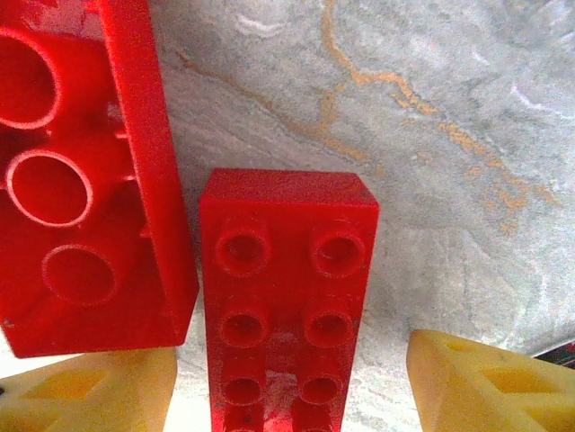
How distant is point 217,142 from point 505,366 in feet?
0.25

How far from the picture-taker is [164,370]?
8.7 centimetres

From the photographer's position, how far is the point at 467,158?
79 mm

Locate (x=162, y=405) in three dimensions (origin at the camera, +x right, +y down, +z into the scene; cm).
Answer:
(-3.1, 4.6, 8.5)

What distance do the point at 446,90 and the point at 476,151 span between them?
0.02m

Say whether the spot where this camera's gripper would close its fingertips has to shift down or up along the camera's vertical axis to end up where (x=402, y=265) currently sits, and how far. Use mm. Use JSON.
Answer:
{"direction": "up", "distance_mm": 23}

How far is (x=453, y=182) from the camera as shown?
81 mm

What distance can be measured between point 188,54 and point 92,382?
0.07 meters

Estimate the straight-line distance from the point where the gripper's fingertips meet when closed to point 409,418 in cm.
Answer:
5.3

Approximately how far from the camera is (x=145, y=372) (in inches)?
2.97

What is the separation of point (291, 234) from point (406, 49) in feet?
0.14

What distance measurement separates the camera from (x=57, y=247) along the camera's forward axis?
0.06 meters

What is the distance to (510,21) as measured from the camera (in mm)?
68

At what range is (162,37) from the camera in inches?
2.57

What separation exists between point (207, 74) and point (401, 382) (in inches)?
3.97

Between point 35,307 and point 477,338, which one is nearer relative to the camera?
point 35,307

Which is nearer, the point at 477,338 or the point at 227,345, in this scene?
the point at 227,345

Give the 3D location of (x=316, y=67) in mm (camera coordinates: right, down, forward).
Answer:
(6, -29, 69)

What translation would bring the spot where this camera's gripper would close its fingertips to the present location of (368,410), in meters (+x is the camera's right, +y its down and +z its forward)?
(0.025, 0.027, 0.018)

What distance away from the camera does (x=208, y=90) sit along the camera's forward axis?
0.07 m

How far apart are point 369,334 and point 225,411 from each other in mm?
43

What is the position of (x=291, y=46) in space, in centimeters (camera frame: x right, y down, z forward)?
(0.1, -3.3, 6.7)

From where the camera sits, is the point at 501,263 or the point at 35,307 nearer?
the point at 35,307

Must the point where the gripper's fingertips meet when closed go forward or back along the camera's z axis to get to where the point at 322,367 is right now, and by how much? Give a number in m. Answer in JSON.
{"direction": "back", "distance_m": 0.021}

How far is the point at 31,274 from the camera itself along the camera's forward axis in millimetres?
62
